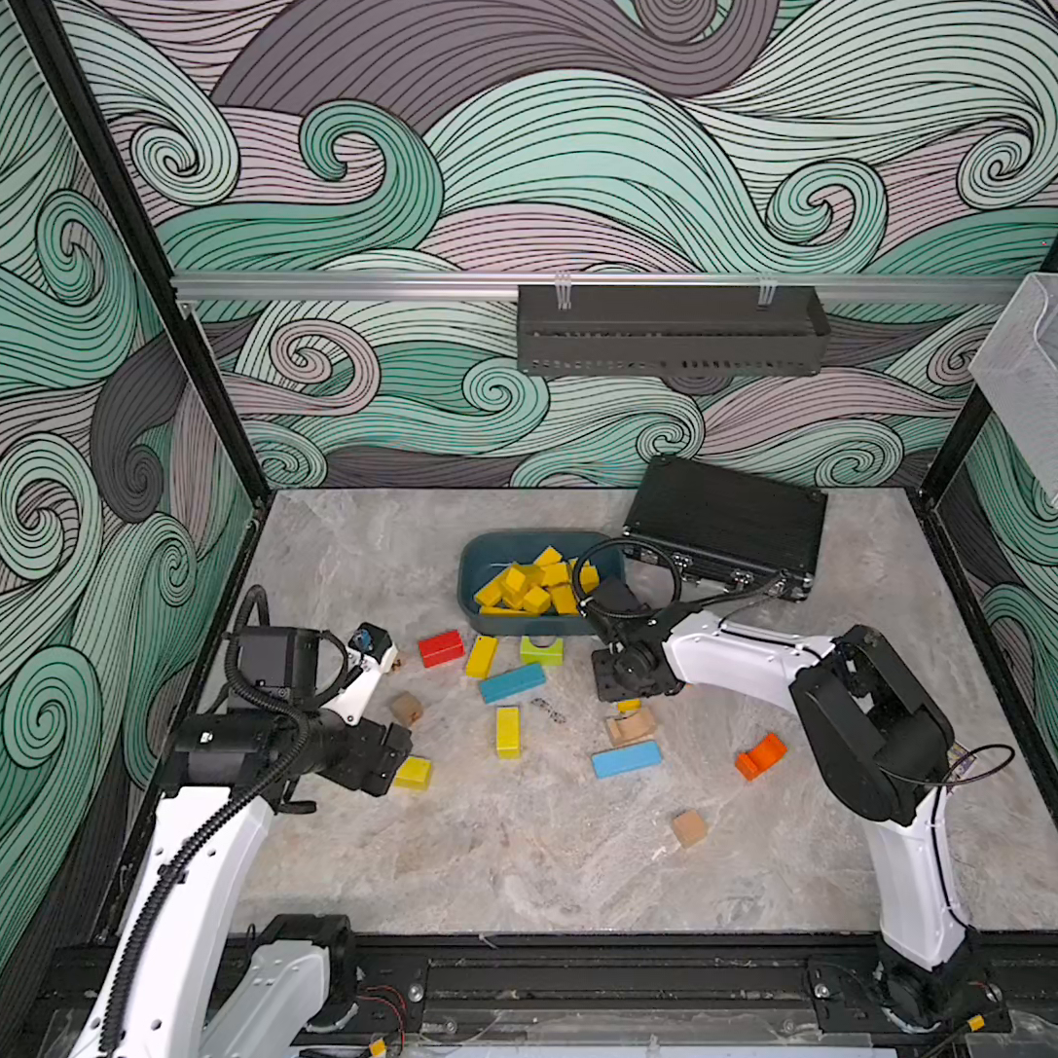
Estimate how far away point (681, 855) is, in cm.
84.8
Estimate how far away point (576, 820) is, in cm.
87.5
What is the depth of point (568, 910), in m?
0.810
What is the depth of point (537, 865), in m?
0.840
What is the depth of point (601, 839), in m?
0.860
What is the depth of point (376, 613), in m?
1.076
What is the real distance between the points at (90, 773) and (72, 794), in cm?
3.4
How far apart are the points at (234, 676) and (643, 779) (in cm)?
53.9
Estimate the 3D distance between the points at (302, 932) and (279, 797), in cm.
21.8
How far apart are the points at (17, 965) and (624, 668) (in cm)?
69.8
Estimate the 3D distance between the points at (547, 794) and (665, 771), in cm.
15.5
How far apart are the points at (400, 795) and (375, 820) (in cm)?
4.1
